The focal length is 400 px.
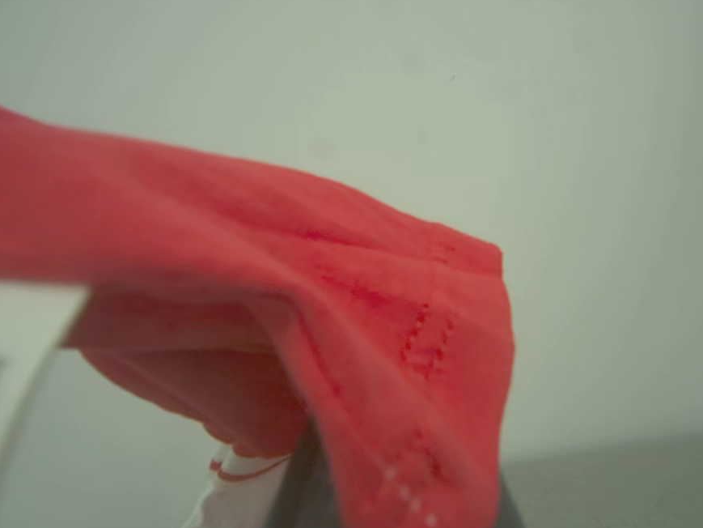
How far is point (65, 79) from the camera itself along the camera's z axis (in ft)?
1.447

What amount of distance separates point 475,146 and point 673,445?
521mm

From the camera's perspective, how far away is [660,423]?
0.567 metres

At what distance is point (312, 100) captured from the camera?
45.9 centimetres

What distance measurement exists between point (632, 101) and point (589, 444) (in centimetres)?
50.8

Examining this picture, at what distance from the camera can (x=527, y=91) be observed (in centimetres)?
46.7

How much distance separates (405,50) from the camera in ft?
1.486

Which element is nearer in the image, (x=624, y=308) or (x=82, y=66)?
(x=82, y=66)

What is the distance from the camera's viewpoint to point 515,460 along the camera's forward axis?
55.9cm

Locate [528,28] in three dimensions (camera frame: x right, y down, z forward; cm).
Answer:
(20.7, -27.7, 45.3)

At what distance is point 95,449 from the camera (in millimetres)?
517

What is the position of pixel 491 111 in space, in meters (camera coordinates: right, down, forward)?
(0.168, -0.185, 0.470)

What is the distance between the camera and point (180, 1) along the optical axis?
0.435m

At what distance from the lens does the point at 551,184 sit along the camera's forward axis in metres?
0.490

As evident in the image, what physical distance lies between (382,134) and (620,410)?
0.556 metres

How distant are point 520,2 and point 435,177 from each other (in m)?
0.221

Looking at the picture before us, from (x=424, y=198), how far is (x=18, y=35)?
44.0cm

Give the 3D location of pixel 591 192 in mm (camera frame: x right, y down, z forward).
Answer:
(319, -98, 494)

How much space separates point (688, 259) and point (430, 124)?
0.436m
